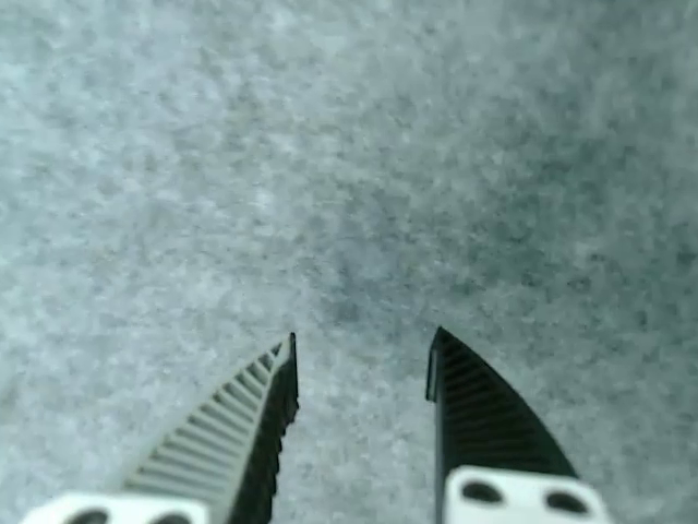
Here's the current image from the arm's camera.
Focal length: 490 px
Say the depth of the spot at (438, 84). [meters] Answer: 0.116 m
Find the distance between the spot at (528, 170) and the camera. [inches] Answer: 4.6 in
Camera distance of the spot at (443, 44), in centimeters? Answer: 11.4 cm
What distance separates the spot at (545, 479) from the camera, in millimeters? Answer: 75 mm
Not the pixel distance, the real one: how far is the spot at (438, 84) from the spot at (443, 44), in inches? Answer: 0.3 in
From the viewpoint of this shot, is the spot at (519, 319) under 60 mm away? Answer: no
